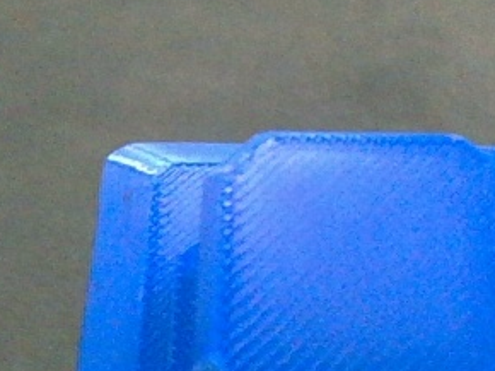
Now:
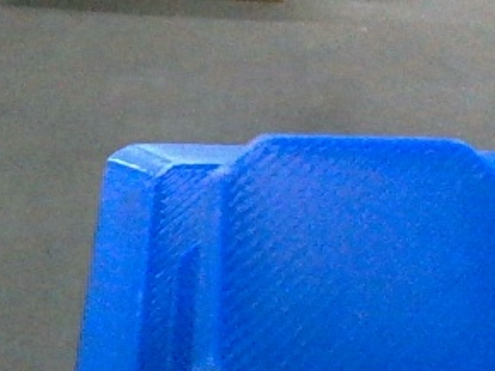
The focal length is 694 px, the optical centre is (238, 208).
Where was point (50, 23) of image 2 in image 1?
out of view
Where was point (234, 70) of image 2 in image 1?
[288, 7]
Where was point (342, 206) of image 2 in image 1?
moved
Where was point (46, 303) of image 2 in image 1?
out of view
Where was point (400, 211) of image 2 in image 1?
moved
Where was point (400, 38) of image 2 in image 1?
out of view
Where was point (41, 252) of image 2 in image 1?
out of view
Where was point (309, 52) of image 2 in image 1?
out of view
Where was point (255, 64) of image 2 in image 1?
out of view
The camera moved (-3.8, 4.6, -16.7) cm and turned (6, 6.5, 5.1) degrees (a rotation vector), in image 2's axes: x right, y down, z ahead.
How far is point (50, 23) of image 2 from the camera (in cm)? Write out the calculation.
In image 1: out of view, so can't triangulate
Estimated depth ≈ 99.9 cm
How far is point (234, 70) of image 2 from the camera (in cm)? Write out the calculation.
In image 1: (288, 7)
Lens distortion: small
With the camera's turn undone = (288, 7) rotated by (-6, -6.5, -5.1) degrees = (195, 84)
Parallax in x = 195 - 234 = -39 px
Pixels from centre = 195 - 238 = -43 px
Depth = (focal length * move right - pixels from centre * move ahead) / parallax = (694 * (-3.8) - (-43) * (-16.7)) / (-39) = (-2637.2 - 718.1) / (-39) = -3355.3 / (-39) = 86.0 cm
